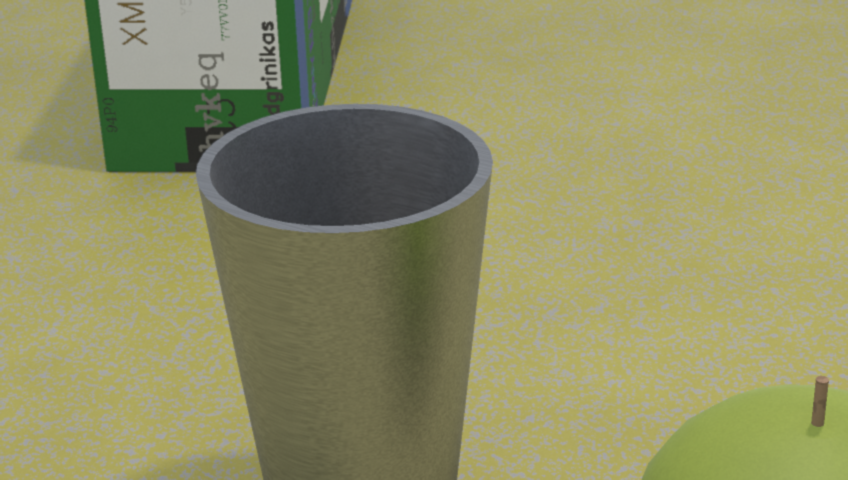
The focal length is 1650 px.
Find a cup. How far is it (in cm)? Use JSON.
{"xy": [350, 297], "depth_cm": 34.9}
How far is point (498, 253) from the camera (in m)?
0.524
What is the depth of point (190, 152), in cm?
57.6
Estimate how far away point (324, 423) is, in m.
0.370
